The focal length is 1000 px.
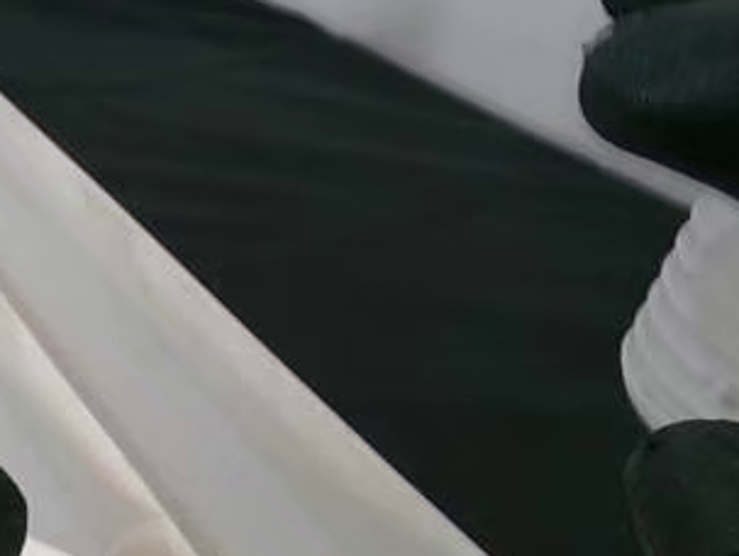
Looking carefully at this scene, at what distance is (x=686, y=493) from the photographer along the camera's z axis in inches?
3.63

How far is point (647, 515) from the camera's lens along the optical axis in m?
0.099

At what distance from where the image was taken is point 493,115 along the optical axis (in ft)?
2.208

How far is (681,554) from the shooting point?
9.0cm

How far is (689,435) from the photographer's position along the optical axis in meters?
0.097

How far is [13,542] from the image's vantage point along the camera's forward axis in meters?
0.092
